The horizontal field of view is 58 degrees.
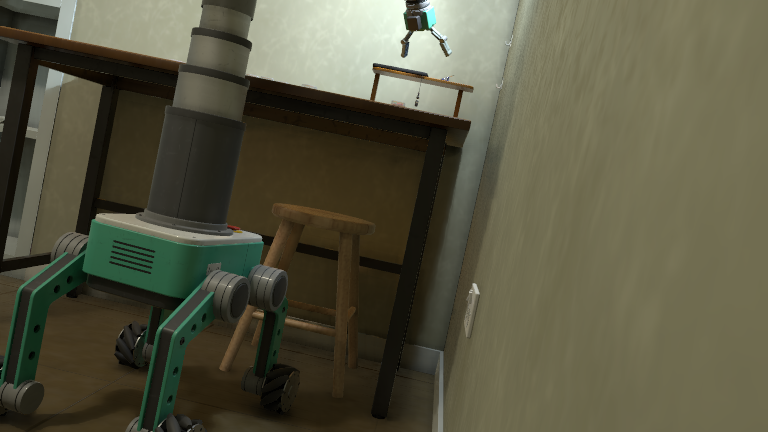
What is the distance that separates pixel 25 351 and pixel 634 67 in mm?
1187

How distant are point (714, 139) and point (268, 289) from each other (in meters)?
1.229

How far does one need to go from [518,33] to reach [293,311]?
110.7 cm

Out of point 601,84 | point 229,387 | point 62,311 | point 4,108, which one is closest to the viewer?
point 601,84

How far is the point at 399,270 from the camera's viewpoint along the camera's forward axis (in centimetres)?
215.6

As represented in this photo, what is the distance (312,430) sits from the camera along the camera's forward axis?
1550mm

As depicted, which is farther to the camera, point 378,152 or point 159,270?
point 378,152

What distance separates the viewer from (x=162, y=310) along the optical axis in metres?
1.679

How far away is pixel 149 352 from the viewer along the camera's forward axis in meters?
1.678

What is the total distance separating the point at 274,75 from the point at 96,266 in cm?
110.5

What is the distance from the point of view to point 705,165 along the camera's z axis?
29.3 centimetres

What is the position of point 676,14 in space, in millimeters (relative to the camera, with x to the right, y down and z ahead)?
(161, -111, 385)

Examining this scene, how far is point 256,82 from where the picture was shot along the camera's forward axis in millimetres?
1641

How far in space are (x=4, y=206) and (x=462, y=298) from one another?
47.05 inches

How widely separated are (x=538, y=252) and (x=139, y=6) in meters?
1.983

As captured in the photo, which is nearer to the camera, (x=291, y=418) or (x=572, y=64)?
(x=572, y=64)

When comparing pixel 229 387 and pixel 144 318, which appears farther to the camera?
pixel 144 318

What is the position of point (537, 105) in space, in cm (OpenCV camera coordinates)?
(22.0, -15.8, 100.1)

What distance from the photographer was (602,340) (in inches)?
15.49

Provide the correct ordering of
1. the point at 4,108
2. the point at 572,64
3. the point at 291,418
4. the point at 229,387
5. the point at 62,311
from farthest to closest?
1. the point at 4,108
2. the point at 62,311
3. the point at 229,387
4. the point at 291,418
5. the point at 572,64

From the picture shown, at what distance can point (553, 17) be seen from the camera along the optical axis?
1.040 meters

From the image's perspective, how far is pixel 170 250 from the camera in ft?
4.162

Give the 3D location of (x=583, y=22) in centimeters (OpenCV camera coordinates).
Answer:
(20.7, -20.1, 72.6)
